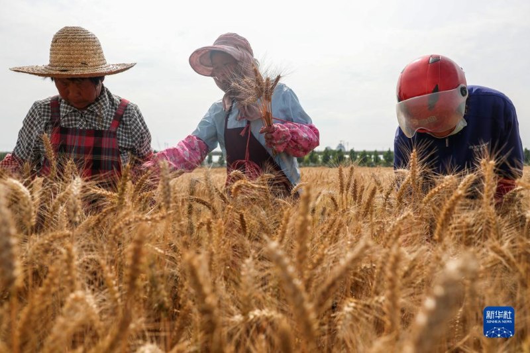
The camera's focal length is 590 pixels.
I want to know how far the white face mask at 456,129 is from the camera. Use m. The depth is 2.0 metres.
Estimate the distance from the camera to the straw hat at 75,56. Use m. Roughly 2.0 metres.
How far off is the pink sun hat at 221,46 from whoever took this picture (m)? Estimated at 2.2 metres.
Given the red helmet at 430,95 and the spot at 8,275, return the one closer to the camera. the spot at 8,275
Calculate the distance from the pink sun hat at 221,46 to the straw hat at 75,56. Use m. The distance is about 0.5 metres.
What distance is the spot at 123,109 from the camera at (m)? Roughly 2.2 metres from the viewpoint.
